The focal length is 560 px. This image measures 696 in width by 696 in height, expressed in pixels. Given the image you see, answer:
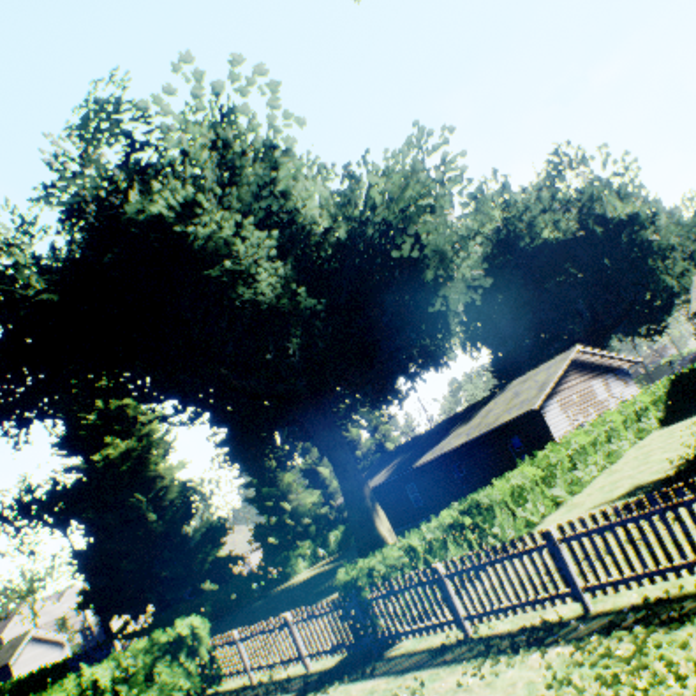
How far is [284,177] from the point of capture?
2772 cm

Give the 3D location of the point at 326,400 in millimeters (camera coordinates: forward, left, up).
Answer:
(34177, 1098, -3249)

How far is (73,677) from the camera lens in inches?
550

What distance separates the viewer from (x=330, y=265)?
28817 mm

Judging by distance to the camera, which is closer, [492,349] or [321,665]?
[321,665]

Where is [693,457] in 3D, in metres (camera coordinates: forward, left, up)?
(15.38, -10.27, -3.25)

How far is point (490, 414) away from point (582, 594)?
79.9 feet

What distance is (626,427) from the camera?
2460 cm

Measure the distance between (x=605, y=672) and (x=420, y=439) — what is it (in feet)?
116

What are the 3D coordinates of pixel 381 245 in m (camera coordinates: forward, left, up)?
(26.00, -1.66, 4.59)

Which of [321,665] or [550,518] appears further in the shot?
[550,518]

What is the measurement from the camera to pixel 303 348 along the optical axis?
24.3 metres

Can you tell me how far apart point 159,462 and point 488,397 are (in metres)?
28.6

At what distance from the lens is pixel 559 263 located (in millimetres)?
39782

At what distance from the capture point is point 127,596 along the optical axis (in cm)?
4366

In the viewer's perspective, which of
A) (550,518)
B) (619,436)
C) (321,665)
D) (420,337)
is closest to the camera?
(321,665)

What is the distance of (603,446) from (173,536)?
117ft

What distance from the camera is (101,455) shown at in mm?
49644

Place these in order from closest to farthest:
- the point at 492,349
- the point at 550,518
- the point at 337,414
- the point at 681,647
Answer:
the point at 681,647 < the point at 550,518 < the point at 337,414 < the point at 492,349

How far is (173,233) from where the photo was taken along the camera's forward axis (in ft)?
79.6

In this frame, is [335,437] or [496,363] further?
[496,363]

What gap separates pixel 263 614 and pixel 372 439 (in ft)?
95.3

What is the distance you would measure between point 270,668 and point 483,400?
2564 cm
